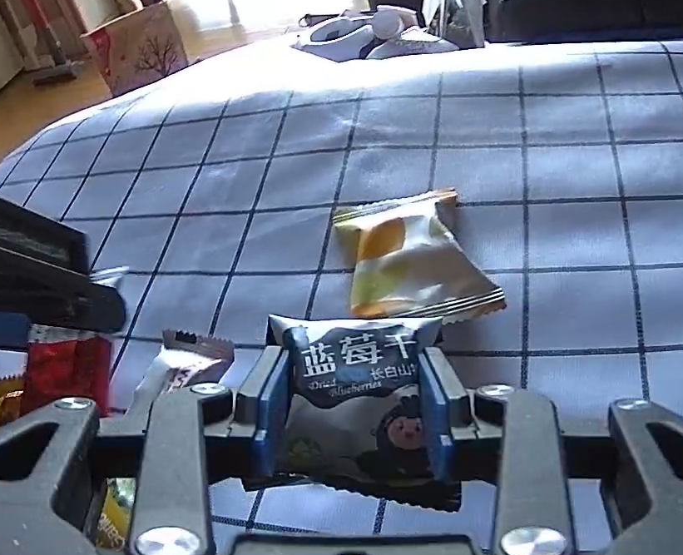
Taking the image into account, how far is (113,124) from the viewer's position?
0.37 metres

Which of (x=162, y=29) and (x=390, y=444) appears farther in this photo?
(x=162, y=29)

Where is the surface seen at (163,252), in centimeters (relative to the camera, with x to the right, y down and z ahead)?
(-8.4, -1.1, 28.5)

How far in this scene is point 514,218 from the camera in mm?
241

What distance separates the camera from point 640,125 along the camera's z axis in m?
0.25

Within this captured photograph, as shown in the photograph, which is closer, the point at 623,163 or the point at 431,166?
the point at 623,163

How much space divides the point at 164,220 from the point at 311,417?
19.9cm

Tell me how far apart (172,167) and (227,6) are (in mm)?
2401

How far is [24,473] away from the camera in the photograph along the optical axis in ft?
0.25

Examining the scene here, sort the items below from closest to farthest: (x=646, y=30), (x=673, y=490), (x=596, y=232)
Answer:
(x=673, y=490)
(x=596, y=232)
(x=646, y=30)

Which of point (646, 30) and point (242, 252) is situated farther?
point (646, 30)

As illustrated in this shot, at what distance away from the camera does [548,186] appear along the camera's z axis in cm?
24.6

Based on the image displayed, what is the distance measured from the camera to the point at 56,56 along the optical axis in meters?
2.22

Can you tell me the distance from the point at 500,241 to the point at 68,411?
186mm

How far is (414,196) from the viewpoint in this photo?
0.858 feet

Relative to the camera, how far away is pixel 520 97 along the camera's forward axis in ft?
0.93

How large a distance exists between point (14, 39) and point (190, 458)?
2880 mm

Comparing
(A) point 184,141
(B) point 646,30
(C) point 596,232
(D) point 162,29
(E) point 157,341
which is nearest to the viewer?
(C) point 596,232

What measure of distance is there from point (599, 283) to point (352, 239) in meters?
0.10

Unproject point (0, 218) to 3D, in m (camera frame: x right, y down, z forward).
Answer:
(-0.088, -0.013, 0.143)

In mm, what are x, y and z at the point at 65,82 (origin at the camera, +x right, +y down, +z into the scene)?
(-1093, -741, 2191)

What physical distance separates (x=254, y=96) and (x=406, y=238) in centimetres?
15.8

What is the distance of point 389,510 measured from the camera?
0.18 m
